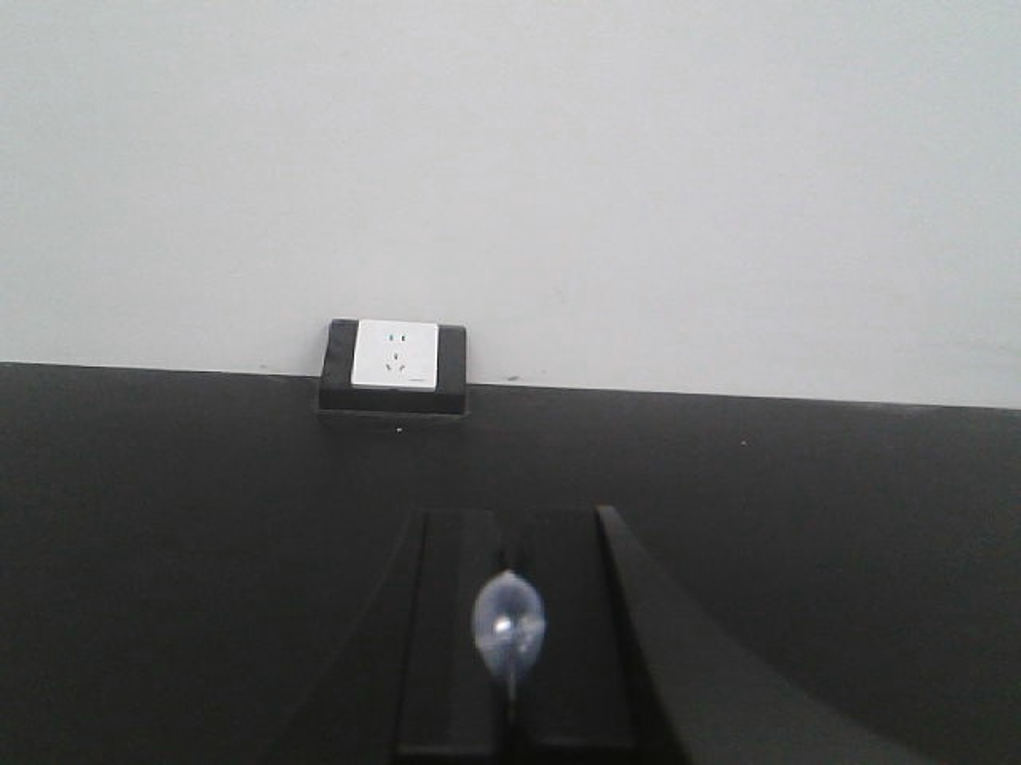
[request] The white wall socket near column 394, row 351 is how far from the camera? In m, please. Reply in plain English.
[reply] The white wall socket near column 394, row 351 is at a depth of 0.812m.
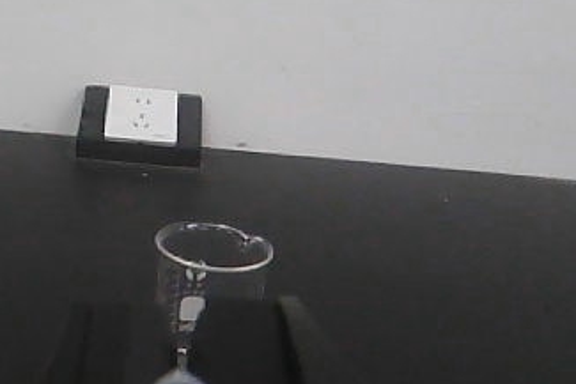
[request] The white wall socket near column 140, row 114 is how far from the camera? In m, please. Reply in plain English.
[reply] The white wall socket near column 140, row 114 is at a depth of 1.025m.
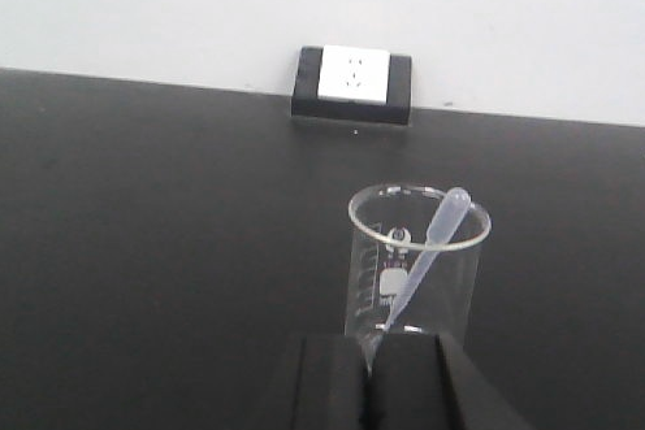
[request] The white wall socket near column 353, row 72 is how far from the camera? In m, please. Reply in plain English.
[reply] The white wall socket near column 353, row 72 is at a depth of 0.804m.
